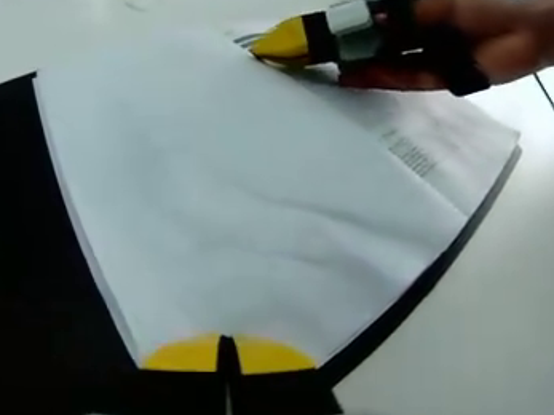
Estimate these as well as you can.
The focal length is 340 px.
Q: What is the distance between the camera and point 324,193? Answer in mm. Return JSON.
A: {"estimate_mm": 183}
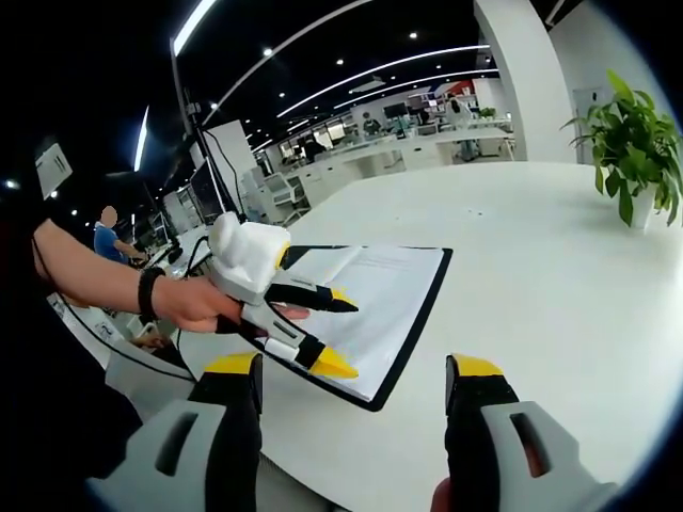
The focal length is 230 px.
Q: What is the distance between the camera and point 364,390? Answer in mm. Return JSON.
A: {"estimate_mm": 225}
